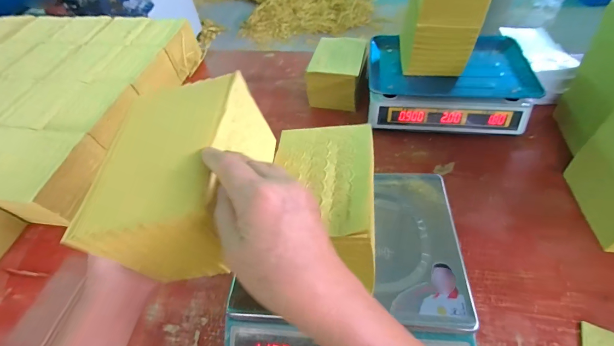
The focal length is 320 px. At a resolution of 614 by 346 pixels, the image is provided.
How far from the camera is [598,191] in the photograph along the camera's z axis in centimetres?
51.0

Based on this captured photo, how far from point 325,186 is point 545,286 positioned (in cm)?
38.5

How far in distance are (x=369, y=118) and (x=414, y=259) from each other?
36.9 cm

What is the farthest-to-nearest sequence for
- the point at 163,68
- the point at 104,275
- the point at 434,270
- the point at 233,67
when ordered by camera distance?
the point at 233,67 > the point at 163,68 > the point at 434,270 > the point at 104,275

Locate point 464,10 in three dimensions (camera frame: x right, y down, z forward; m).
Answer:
(0.290, -0.299, 0.583)

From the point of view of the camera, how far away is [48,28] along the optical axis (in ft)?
3.040

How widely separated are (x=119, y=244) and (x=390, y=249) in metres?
0.304

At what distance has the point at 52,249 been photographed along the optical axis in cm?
56.9

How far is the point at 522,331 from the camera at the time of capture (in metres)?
0.437

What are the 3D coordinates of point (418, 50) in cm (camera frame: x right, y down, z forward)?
(22.4, -24.6, 63.2)

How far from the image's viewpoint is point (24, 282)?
547mm

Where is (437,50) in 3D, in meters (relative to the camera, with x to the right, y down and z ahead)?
(0.262, -0.246, 0.633)

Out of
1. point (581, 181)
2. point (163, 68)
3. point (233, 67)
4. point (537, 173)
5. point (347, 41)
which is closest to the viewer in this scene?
point (581, 181)

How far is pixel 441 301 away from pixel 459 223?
22.6 centimetres

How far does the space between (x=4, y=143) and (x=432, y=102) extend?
0.846 m

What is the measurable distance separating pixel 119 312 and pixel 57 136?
497 millimetres

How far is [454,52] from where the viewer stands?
634 mm

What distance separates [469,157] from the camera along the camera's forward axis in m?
0.648

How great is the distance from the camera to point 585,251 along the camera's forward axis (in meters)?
0.498

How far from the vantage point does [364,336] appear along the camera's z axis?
0.195m

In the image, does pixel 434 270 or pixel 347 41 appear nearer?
pixel 434 270

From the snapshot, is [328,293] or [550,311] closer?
[328,293]

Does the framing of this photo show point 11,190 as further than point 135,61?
No
